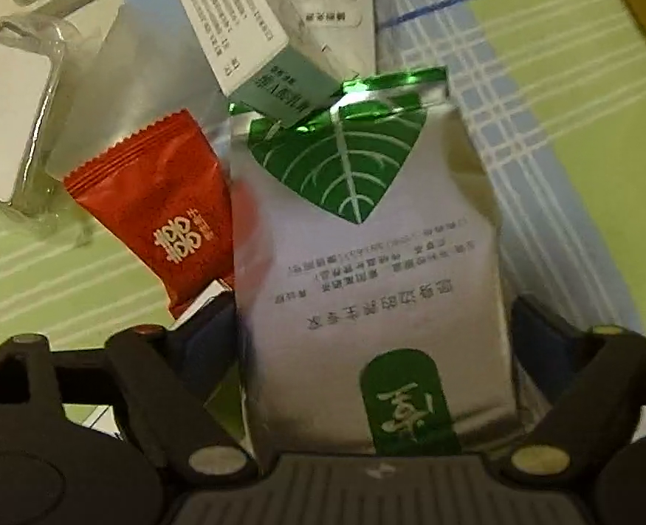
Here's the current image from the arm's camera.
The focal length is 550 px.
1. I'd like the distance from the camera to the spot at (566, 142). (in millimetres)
205
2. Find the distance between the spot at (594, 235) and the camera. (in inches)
7.8
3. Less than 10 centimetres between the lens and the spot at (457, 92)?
no
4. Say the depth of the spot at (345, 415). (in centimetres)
12.4
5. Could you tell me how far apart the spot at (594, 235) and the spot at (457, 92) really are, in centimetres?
8.0
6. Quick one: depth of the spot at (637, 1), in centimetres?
20.4
